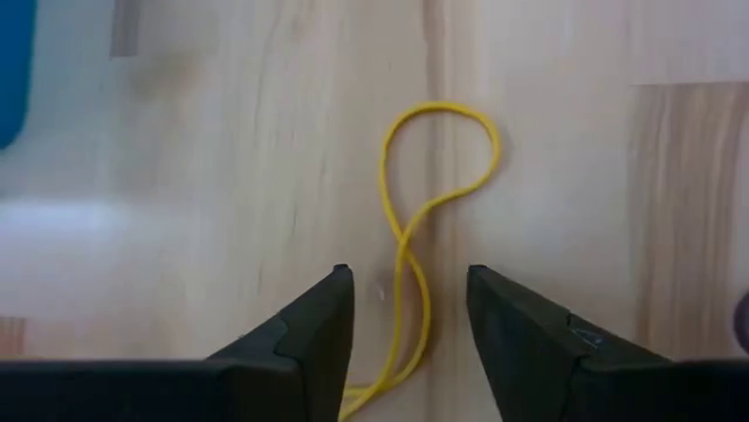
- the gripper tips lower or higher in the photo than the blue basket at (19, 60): lower
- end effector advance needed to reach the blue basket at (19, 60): 5.4 cm
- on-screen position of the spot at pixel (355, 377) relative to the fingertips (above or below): below
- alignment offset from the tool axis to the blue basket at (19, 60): left: 14.3 cm; up: 6.1 cm
